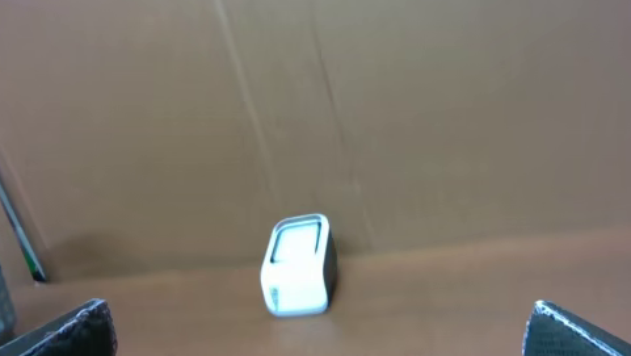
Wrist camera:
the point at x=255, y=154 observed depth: 72.0 centimeters
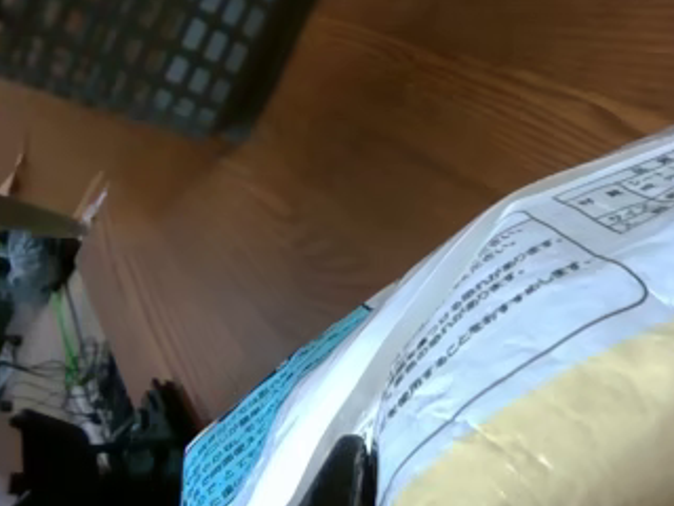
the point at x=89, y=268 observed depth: 91.6 centimeters
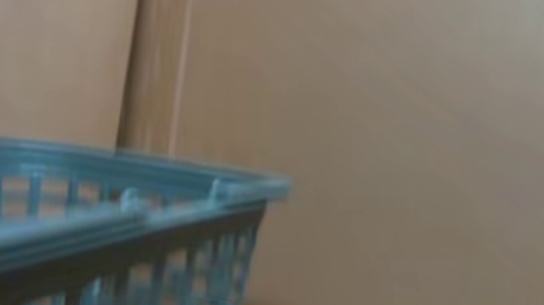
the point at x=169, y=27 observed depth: 81.7 centimeters
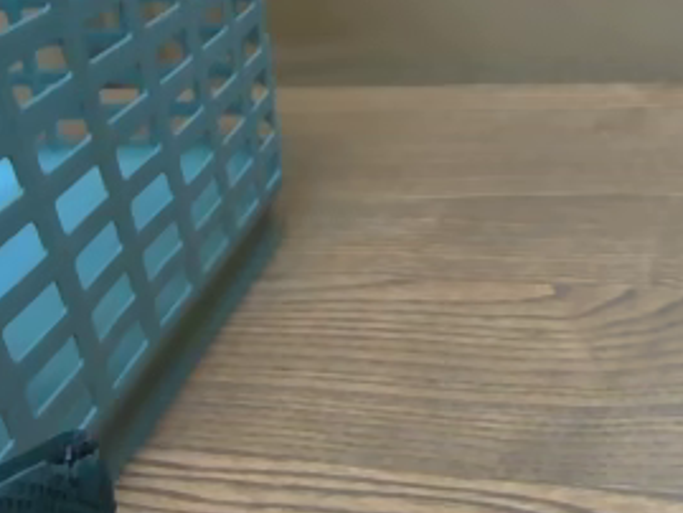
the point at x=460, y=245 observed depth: 45.3 centimeters
